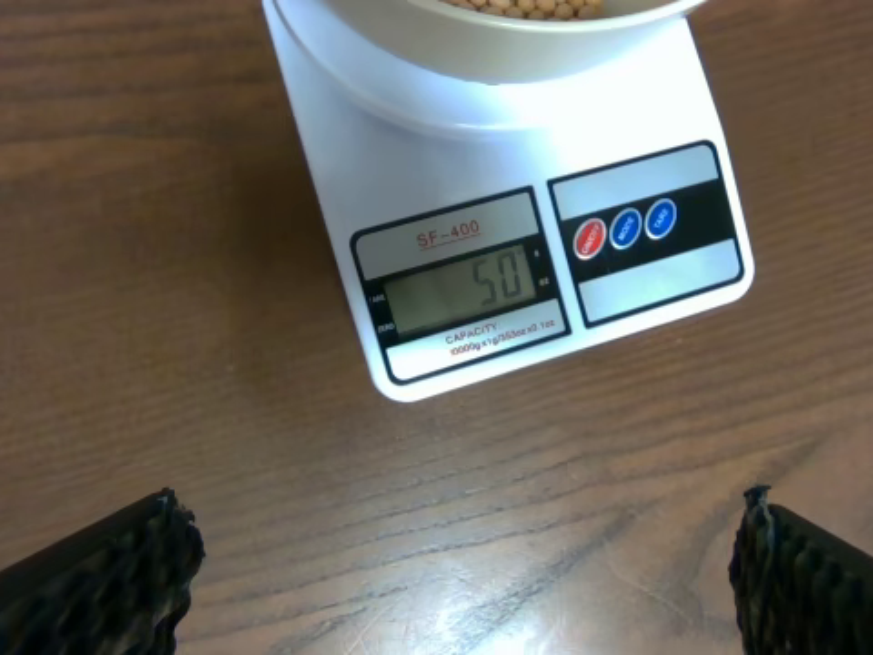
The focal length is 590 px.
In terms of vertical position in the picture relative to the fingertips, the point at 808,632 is further down.
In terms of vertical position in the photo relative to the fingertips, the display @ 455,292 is further up.
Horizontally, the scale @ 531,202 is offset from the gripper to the right.
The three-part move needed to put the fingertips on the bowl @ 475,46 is 0.1 in to the right, 2.8 in up and 3.4 in forward.
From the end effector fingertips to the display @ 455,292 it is 4.8 in.
